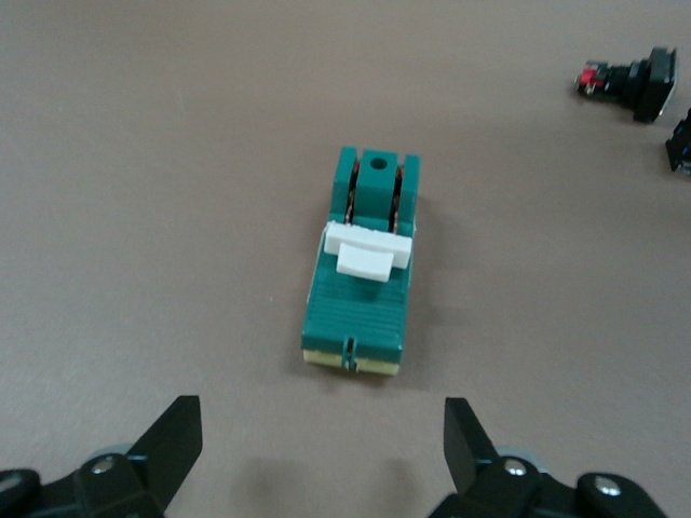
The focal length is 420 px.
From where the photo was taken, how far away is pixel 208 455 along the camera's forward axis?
6.79 inches

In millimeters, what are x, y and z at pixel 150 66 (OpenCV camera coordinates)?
(-162, -162, 339)

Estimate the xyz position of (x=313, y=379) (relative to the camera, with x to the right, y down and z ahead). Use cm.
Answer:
(-1.6, 5.3, 19.3)

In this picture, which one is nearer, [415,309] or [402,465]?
[402,465]

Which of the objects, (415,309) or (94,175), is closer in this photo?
(415,309)

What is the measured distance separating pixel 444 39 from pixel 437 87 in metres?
0.081

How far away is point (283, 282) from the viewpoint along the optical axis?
22.3 centimetres

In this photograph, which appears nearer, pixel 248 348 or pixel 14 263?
pixel 248 348

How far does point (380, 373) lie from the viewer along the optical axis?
0.195 meters

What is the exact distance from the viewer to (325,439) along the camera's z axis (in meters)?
0.178

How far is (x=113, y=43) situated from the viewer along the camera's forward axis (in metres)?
0.359

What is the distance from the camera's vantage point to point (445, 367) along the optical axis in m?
0.198

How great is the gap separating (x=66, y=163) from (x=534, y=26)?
41.8 cm

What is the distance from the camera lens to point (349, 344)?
7.01 inches

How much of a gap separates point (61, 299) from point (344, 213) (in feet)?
0.500

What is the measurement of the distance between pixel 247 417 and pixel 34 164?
8.86 inches

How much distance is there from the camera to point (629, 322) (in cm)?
21.5

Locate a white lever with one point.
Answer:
(367, 251)
